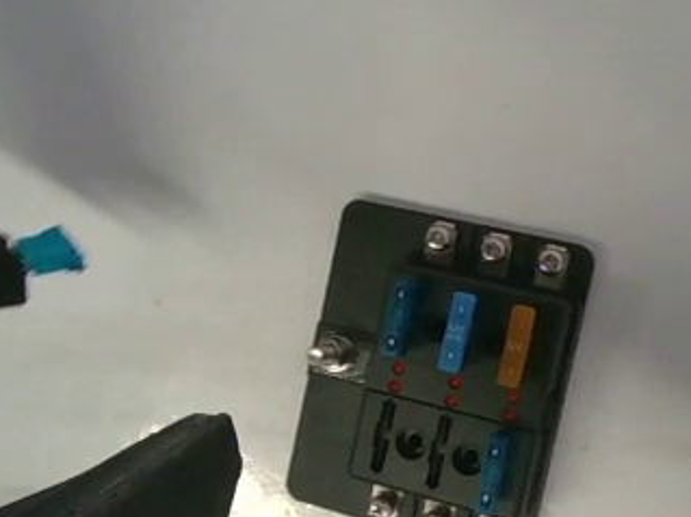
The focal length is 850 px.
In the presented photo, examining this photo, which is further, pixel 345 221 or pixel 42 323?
pixel 42 323

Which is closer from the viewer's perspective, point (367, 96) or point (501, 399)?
point (501, 399)

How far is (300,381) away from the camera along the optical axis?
0.803ft

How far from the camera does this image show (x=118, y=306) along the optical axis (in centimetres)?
26.9

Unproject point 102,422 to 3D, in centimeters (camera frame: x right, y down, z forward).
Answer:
(-7.2, 5.0, 26.9)

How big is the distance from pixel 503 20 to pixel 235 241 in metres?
0.098

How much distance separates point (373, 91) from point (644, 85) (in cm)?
7.3

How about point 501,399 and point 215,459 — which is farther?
point 501,399

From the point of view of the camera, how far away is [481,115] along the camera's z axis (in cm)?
22.8

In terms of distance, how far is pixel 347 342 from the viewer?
0.233 meters

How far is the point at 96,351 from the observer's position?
27.2 centimetres

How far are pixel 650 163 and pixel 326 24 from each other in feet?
0.324

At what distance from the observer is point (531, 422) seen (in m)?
0.199

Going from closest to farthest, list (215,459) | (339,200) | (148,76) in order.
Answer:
1. (215,459)
2. (339,200)
3. (148,76)

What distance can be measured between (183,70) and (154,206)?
0.041 m

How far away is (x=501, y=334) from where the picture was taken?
0.201 m

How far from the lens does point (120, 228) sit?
0.271 m

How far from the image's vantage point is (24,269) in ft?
0.727

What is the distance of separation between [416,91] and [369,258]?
0.154 feet

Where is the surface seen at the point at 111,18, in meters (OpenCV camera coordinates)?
(-0.068, -0.071, 0.276)

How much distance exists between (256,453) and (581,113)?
13.1 cm

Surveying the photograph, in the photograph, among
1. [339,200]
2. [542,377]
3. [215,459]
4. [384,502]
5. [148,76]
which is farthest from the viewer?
[148,76]

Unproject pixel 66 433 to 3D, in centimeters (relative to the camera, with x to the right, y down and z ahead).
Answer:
(-8.5, 5.4, 27.4)
